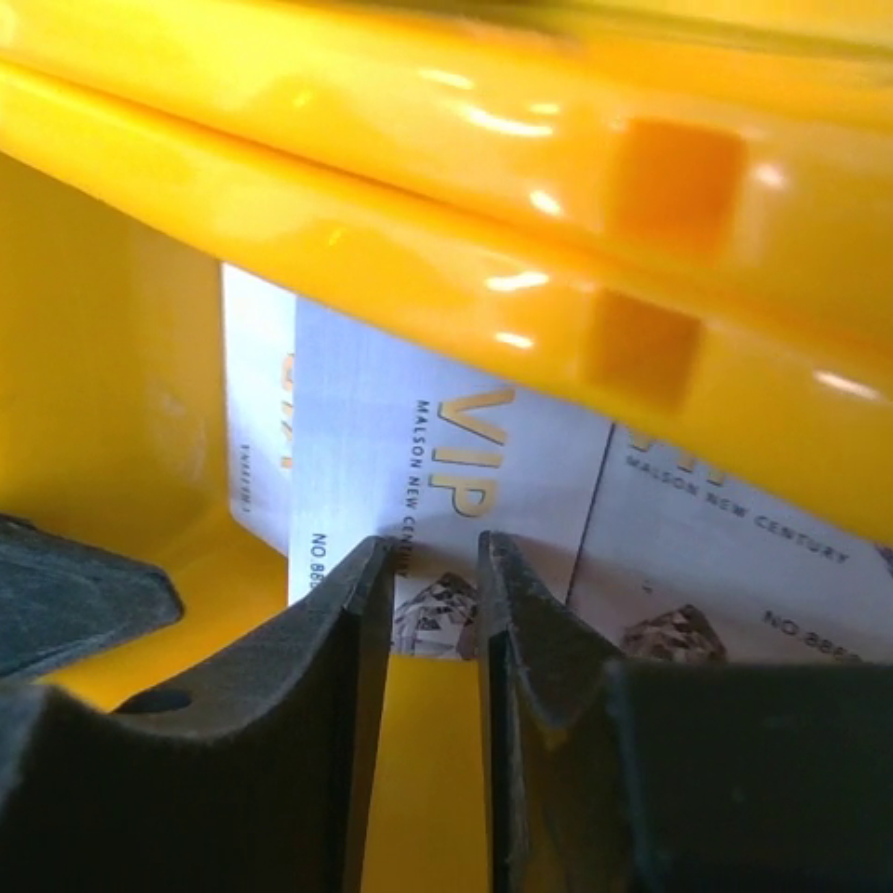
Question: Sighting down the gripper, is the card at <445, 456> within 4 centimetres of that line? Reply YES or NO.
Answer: YES

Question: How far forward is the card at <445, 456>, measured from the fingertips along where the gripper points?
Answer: Roughly 0.7 centimetres

